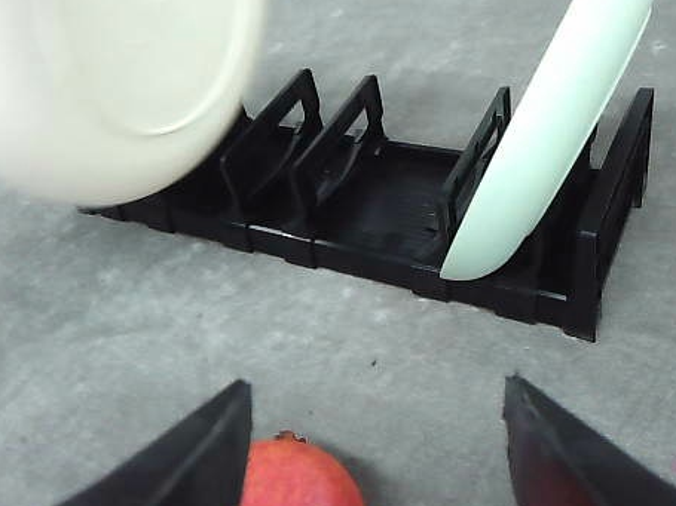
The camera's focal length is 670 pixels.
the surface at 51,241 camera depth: 52 cm.
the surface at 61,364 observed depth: 43 cm.
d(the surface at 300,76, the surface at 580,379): 27 cm.
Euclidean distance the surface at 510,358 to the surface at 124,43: 24 cm.
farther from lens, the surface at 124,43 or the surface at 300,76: The surface at 300,76.
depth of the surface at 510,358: 35 cm.
